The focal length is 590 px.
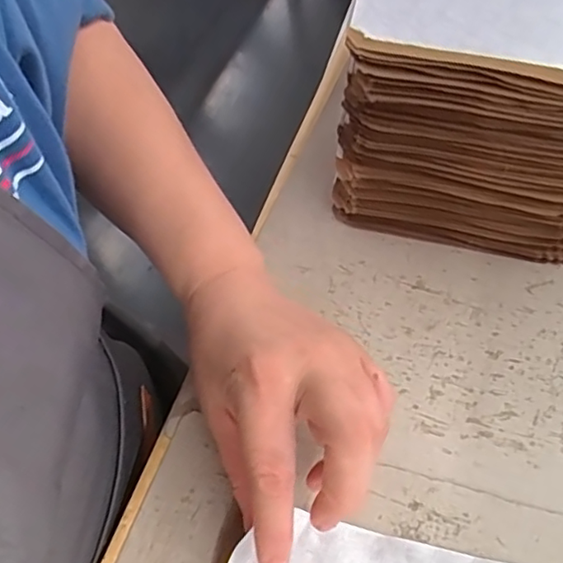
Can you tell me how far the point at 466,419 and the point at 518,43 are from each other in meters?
0.205

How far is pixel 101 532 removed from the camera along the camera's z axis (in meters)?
0.283

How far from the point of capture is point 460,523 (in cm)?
27.9

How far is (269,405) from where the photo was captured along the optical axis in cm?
24.3

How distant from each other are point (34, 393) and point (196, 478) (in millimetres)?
119

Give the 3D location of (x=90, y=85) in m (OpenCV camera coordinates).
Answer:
(-0.099, -0.101, 0.329)

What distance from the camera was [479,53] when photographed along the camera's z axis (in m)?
0.323

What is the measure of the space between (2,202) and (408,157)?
23.1cm

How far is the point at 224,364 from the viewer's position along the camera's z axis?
0.874 feet

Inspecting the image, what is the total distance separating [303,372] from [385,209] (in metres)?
0.175

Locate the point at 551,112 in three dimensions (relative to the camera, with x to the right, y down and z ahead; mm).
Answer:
(151, -93, 328)

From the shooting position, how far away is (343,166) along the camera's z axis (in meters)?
0.381

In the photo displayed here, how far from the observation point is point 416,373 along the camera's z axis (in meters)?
0.335

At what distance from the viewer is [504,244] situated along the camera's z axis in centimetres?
38.9

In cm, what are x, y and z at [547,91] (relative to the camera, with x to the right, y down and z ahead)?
(14.7, -10.3, 32.4)

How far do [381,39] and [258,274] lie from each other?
14.3cm

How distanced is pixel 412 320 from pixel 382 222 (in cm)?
7.6

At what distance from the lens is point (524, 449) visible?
1.004 feet
